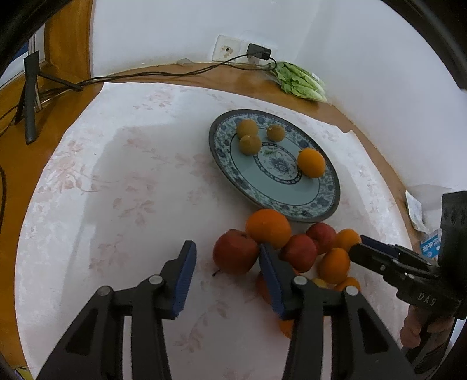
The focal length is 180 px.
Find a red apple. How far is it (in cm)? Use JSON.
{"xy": [235, 251], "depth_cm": 10.9}
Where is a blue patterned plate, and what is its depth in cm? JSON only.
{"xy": [330, 187], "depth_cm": 20.1}
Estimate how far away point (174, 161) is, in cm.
16.8
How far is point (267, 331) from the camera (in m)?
0.11
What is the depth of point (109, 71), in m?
0.26
